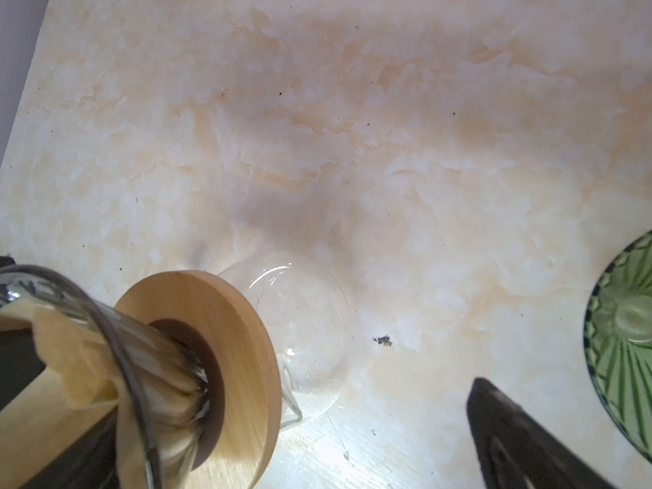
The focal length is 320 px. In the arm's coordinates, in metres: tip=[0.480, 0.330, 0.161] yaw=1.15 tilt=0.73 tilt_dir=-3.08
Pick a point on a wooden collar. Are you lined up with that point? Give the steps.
Wooden collar: at (233, 331)
Where the gripper would land if it went straight down: (384, 324)
Error right in the picture ≈ -0.042 m
Error up in the picture ≈ 0.012 m, after correcting for the viewing angle (in raw pixels, the point is below the landing spot)
Picture right, in the arm's axes = (cos(yaw), sin(yaw)) = (cos(1.15), sin(1.15)) = (0.408, 0.913)
Picture up, in the arm's axes = (-sin(yaw), cos(yaw)) = (-0.913, 0.408)
Move = error right × picture right + error up × picture up = -0.042 × (0.408, 0.913) + 0.012 × (-0.913, 0.408) = (-0.028, -0.033) m
New position = tip + move = (0.480, 0.330) + (-0.028, -0.033) = (0.452, 0.297) m
Length of the move = √((-0.028)² + (-0.033)²) = 0.043 m
Lined up (within 0.02 m)? 0.043 ≥ 0.02, so no
